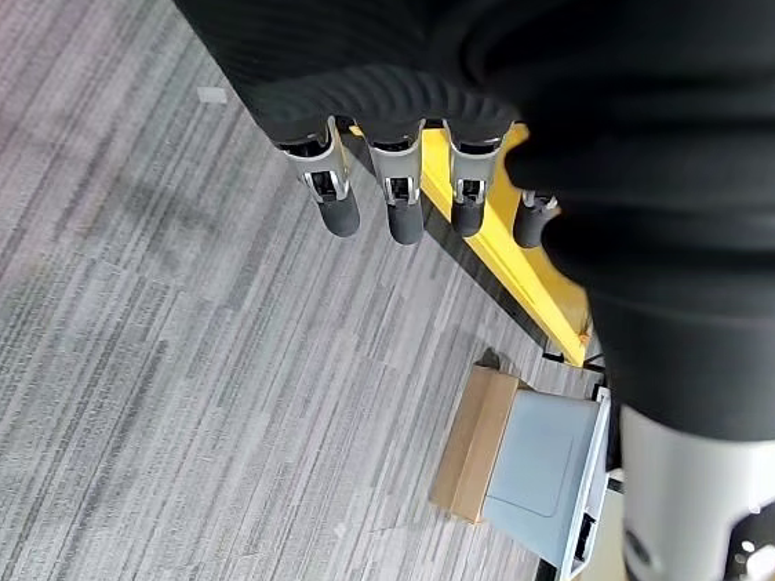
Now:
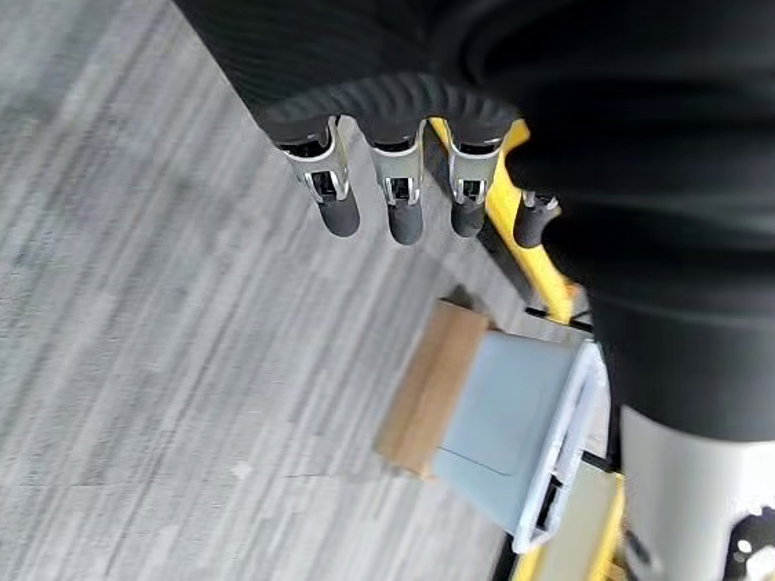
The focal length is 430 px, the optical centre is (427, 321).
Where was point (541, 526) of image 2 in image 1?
[579, 558]
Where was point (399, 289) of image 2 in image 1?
[444, 365]
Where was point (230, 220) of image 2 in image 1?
[335, 341]
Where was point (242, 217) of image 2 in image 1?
[341, 337]
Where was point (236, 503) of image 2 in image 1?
[336, 557]
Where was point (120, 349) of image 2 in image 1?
[269, 449]
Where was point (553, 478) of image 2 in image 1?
[586, 515]
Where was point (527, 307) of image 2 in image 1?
[544, 352]
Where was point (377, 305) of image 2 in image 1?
[429, 381]
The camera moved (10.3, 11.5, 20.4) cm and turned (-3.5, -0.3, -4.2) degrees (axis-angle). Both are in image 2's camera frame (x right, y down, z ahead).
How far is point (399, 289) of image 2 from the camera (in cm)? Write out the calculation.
In image 1: (444, 365)
Lens distortion: small
Without the rotation = (444, 365) rotated by (3.5, 0.3, 4.2) degrees = (444, 340)
Disparity in y = 340 - 289 = 51 px
Pixels from centre = 340 - 321 = 19 px
Depth = (focal length * move down - pixels from centre * move ahead) / disparity = (430 * 11.5 - 19 * 20.4) / 51 = (4945 - 387.6) / 51 = 4557.4 / 51 = 89.4 cm
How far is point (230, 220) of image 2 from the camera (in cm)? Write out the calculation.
In image 1: (335, 341)
Lens distortion: small
Without the rotation = (335, 341) rotated by (3.5, 0.3, 4.2) degrees = (337, 308)
Disparity in x = 337 - 230 = 107 px
Pixels from centre = 337 - 427 = -90 px
Depth = (focal length * move right - pixels from centre * move ahead) / disparity = (430 * 10.3 - (-90) * 20.4) / 107 = (4429 - (-1836)) / 107 = 6265 / 107 = 58.6 cm
